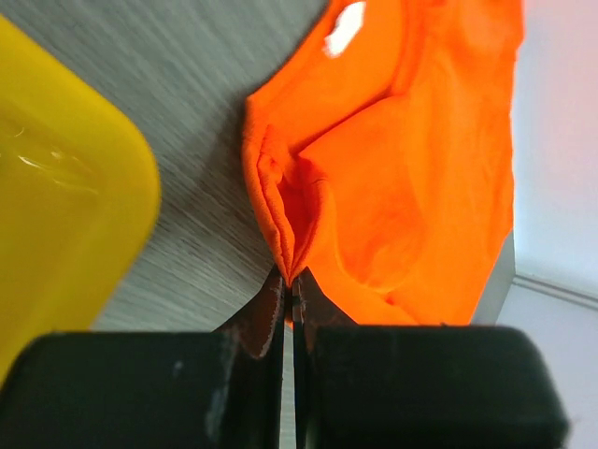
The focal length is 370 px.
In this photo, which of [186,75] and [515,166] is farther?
[515,166]

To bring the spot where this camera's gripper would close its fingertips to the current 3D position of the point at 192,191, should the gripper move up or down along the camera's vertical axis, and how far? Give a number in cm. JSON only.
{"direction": "up", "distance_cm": 3.3}

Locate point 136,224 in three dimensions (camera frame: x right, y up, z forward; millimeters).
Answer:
(-33, 0, 75)

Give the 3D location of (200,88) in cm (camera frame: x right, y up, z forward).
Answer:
(-4.1, 5.6, 14.9)

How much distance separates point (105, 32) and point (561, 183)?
25.35 inches

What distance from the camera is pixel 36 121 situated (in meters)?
0.061

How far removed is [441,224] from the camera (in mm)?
357

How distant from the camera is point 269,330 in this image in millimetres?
81

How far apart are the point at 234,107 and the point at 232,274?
0.081 metres

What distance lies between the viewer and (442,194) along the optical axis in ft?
1.116

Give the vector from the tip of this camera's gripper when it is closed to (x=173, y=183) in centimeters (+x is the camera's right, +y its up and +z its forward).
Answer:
(-4.8, 3.6, 0.1)

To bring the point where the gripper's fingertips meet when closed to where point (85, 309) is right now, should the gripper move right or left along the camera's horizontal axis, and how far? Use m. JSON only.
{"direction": "left", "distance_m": 0.039}

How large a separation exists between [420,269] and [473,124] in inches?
6.08

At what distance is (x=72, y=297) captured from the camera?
70mm

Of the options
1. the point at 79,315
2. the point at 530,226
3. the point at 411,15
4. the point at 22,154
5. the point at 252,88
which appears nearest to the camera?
the point at 79,315

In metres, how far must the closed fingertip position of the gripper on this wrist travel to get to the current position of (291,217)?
0.031

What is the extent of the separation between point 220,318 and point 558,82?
0.468 metres

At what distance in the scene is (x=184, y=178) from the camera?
0.153 m

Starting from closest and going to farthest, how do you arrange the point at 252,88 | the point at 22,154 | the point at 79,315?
1. the point at 79,315
2. the point at 22,154
3. the point at 252,88

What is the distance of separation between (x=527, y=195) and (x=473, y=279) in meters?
0.254

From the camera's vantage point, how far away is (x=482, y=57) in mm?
328

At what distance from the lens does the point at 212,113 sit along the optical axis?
15.6 centimetres

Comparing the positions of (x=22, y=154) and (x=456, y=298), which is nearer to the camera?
(x=22, y=154)

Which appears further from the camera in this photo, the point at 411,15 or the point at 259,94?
the point at 411,15

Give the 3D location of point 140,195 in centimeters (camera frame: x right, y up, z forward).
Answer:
(-3.2, 0.6, 7.5)

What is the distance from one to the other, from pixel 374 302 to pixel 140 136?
9.23 inches

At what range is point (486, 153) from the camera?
1.339 ft
